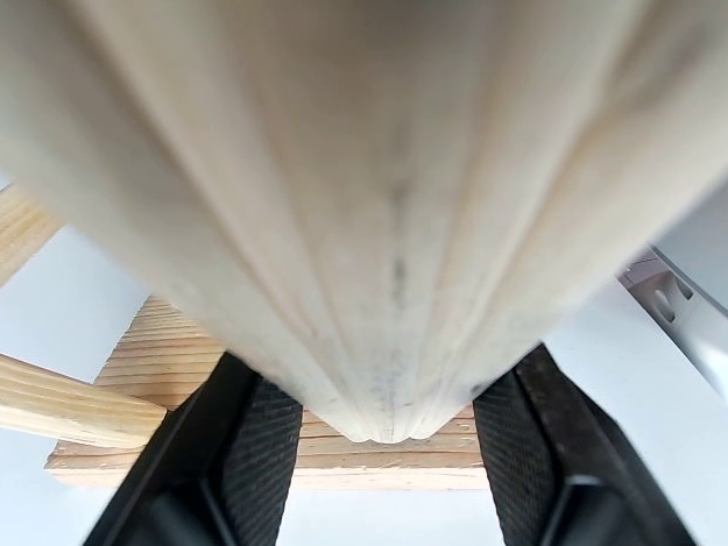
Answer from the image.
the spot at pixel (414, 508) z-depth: 6 inches
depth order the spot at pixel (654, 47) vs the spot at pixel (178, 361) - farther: the spot at pixel (178, 361)
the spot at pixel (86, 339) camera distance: 10 inches
